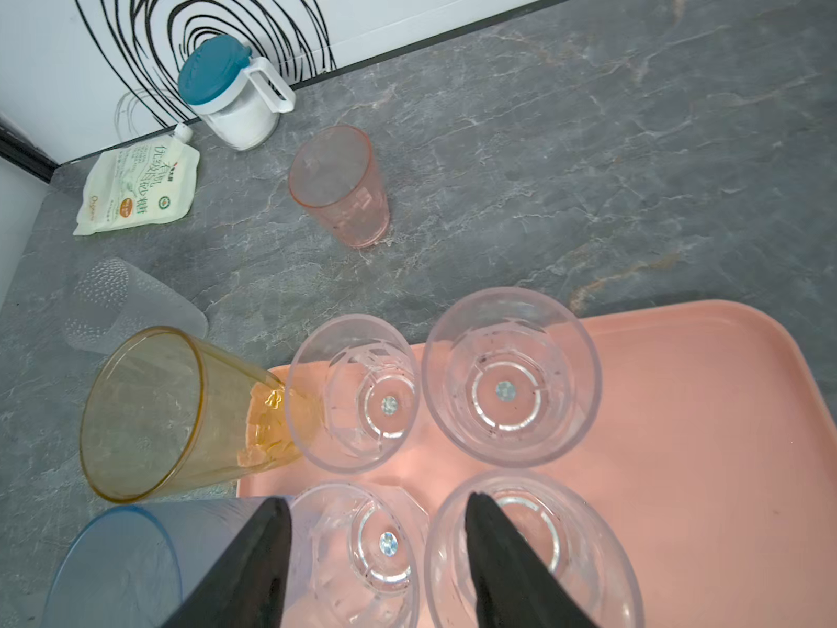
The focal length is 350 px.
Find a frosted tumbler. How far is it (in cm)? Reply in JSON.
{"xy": [120, 302], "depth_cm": 28.5}
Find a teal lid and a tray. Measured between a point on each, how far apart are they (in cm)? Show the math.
Teal lid: pixel (211, 68), depth ~ 37.7 cm
Tray: pixel (713, 467), depth ~ 20.3 cm
Gap in the image plane ~ 49.6 cm
Depth gap = 37.7 - 20.3 = 17.4 cm
Straight-line distance = sqrt(gap in the image plane**2 + depth gap**2) = sqrt(49.6**2 + 17.4**2) = 52.6 cm
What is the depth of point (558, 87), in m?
0.319
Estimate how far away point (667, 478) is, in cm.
20.9
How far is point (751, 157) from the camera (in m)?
0.249
